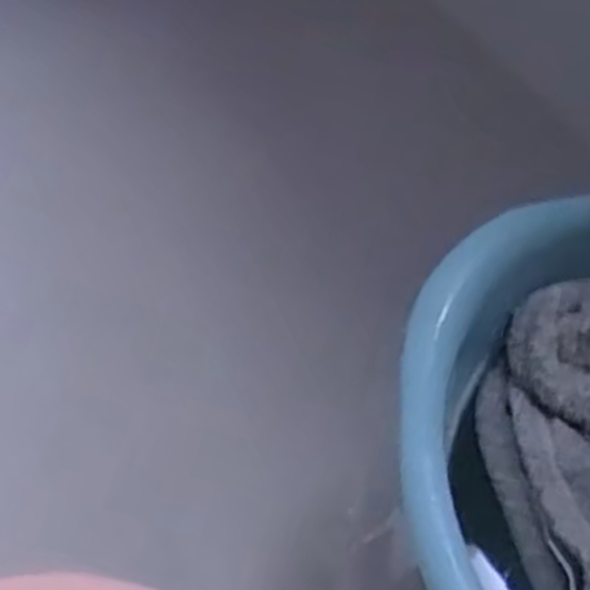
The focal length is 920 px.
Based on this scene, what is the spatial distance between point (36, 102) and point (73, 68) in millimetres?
60

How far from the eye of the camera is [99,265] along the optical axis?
99.8 cm

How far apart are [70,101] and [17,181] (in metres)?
0.10

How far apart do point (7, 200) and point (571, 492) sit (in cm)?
75.4

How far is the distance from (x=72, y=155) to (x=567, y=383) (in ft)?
2.25

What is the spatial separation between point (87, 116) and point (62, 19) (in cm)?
9.8

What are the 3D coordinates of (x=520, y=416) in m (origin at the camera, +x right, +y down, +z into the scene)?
(0.099, 0.053, 0.400)

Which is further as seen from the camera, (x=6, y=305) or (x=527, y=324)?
(x=6, y=305)

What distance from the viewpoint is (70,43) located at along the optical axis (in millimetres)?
905

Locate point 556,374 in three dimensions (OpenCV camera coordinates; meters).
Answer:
(0.116, 0.035, 0.401)

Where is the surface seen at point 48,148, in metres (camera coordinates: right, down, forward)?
(-0.253, -0.152, 0.958)

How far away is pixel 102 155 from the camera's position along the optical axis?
965 mm

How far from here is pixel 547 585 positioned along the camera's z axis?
14.15 inches

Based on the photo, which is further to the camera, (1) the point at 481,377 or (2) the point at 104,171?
(2) the point at 104,171

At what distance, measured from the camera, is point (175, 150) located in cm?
96.0

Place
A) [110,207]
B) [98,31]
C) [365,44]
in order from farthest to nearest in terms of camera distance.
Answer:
[110,207] > [98,31] > [365,44]

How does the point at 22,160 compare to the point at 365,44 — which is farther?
the point at 22,160

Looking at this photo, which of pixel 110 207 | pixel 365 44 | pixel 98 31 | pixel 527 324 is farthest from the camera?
pixel 110 207

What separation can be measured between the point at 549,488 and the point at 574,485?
0.01 m

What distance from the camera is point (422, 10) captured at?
71.7 centimetres

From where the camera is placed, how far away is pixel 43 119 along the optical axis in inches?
37.50

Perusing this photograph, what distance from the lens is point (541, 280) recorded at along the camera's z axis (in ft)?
1.39

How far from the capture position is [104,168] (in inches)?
37.98
